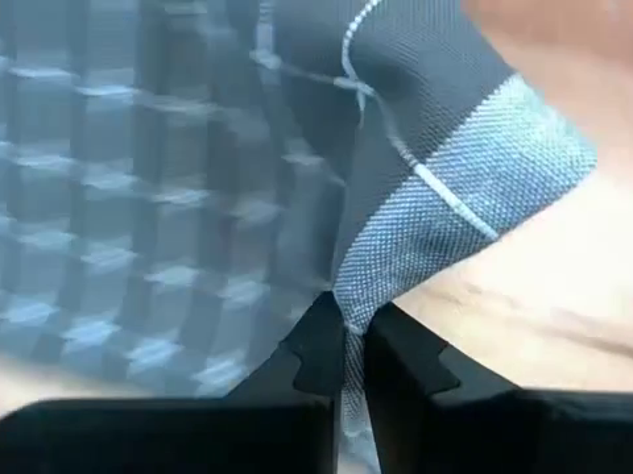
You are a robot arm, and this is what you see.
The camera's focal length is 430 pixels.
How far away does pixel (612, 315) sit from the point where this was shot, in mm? Approx. 182 millimetres
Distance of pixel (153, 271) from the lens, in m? Approx. 0.178 metres
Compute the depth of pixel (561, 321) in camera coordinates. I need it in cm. Approx. 18.7 centimetres
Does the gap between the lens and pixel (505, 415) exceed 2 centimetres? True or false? True
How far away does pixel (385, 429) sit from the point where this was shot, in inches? Approx. 3.1 inches
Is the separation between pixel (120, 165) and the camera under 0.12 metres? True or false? False
